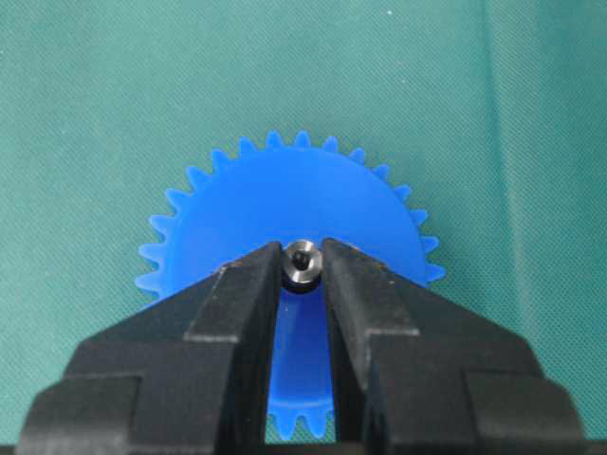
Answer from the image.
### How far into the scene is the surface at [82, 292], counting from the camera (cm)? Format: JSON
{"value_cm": 20.2}

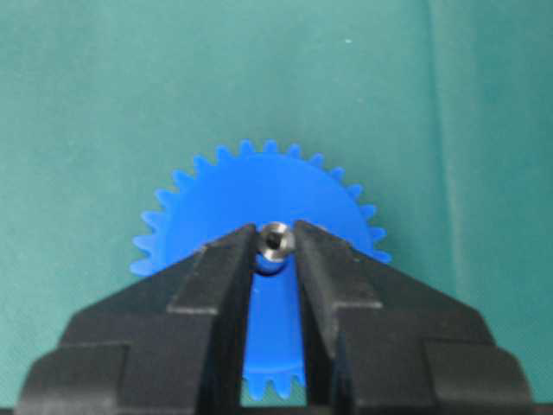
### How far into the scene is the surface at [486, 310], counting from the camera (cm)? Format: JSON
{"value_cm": 22.8}

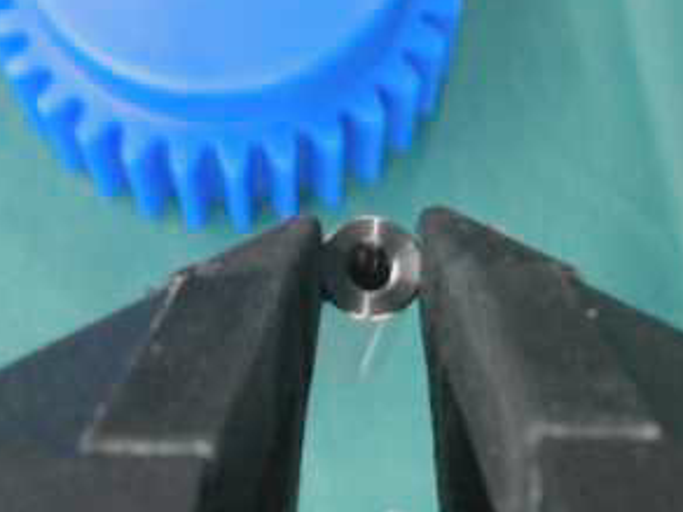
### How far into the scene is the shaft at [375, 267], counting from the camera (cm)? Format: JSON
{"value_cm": 16.8}

